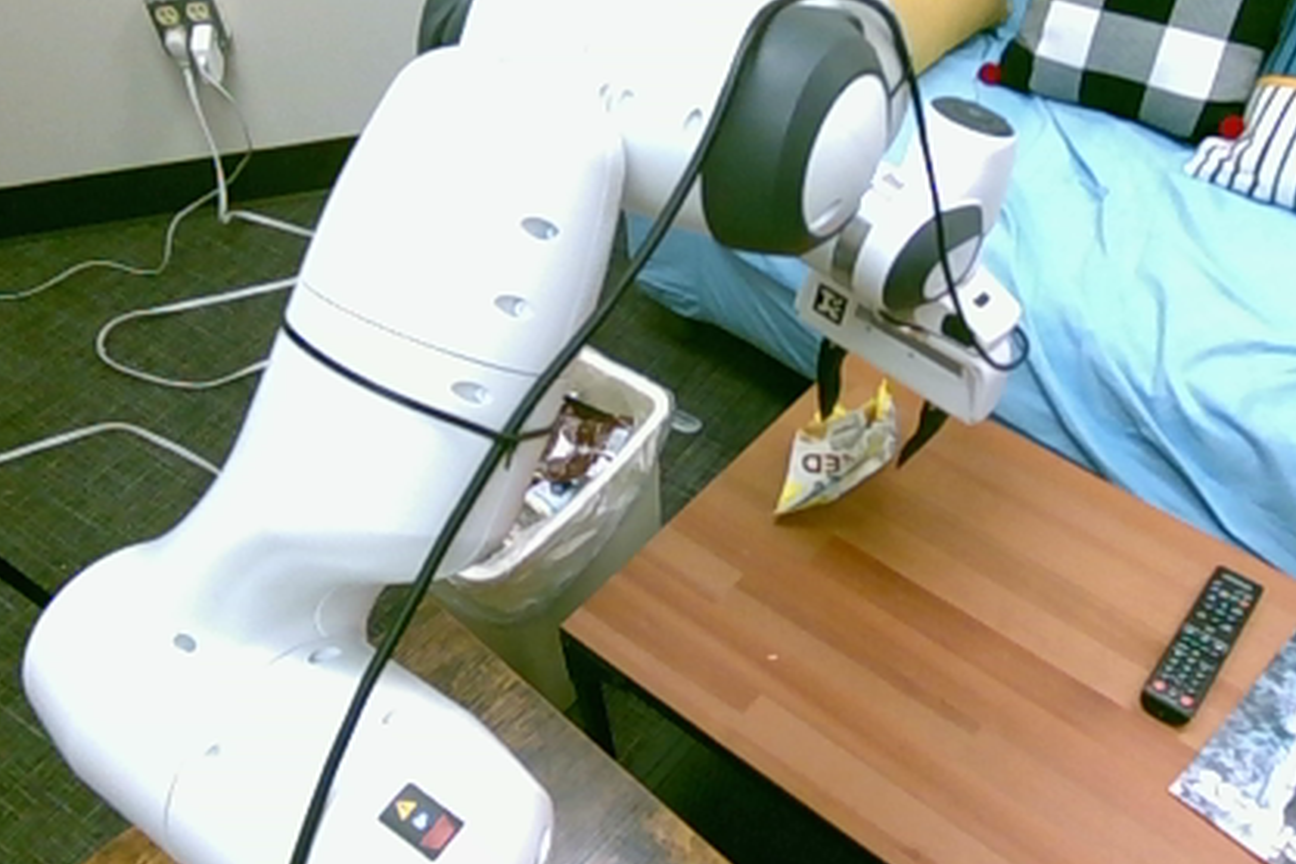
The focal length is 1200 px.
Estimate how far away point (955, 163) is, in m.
0.88
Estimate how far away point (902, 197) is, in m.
0.86
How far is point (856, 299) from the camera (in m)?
1.05
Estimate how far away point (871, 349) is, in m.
1.06
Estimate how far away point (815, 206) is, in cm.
48.5
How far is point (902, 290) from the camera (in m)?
0.87
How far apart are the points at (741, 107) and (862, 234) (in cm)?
40.4
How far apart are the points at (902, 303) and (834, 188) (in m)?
0.40
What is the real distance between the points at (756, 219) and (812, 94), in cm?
5.3
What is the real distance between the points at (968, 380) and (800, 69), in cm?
57.5
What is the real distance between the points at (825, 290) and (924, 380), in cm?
11.9
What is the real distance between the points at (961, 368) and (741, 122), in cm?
57.7
